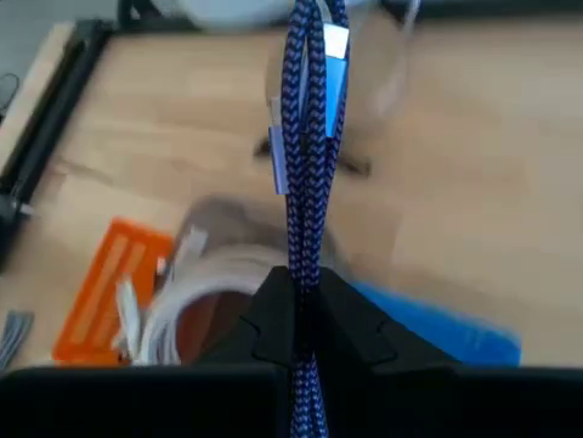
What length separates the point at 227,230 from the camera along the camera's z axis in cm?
32.5

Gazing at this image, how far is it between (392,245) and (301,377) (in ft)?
0.861

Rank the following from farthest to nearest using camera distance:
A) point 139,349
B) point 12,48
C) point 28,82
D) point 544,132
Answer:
point 12,48
point 28,82
point 544,132
point 139,349

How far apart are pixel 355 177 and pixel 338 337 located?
31.0 centimetres

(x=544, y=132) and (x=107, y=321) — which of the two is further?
(x=107, y=321)

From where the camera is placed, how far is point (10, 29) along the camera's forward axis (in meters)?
2.795

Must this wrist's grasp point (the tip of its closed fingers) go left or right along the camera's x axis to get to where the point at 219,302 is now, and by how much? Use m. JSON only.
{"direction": "left", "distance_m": 0.074}

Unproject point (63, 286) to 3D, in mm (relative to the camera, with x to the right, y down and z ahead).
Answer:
(-289, 85, 481)

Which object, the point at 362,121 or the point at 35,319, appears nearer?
the point at 362,121

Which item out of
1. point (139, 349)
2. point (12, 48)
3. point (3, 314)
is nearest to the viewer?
point (139, 349)

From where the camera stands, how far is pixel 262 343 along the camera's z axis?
0.065 metres

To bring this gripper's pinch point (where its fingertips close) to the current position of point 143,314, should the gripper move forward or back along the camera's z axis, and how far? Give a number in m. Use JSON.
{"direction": "forward", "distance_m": 0.165}

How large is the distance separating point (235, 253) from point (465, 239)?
0.603 ft

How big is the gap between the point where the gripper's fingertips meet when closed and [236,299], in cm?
27.7

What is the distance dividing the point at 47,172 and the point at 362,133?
47.8 centimetres

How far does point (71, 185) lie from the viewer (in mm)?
540

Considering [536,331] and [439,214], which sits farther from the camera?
[439,214]

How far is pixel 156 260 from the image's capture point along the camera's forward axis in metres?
0.423

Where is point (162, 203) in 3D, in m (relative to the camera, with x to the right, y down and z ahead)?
(-0.154, -0.018, 0.460)

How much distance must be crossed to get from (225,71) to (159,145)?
0.411 feet

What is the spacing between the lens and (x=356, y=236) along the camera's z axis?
13.99 inches

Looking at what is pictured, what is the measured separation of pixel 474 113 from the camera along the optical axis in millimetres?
350

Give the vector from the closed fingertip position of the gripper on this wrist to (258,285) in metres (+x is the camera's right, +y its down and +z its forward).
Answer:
(-0.029, 0.031, 0.181)

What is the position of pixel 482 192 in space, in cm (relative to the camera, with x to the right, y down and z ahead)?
(15.3, -2.1, 32.7)

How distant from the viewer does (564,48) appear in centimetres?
33.9

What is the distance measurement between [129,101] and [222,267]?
1.213ft

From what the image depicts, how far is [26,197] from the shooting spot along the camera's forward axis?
0.564m
